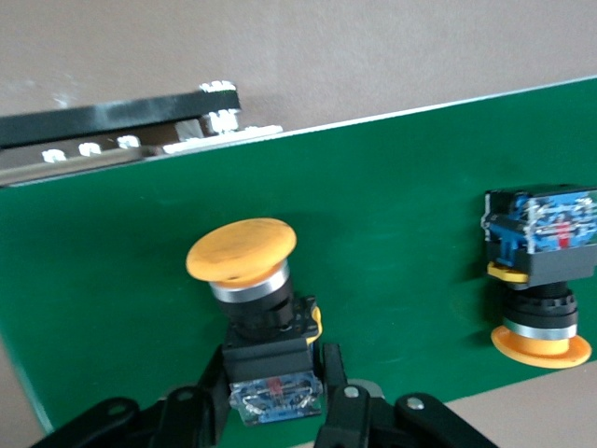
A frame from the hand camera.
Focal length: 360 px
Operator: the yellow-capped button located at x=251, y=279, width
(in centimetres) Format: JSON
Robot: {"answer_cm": 3.9}
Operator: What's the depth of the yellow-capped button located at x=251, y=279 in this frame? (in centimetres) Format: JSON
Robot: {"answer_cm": 12.3}
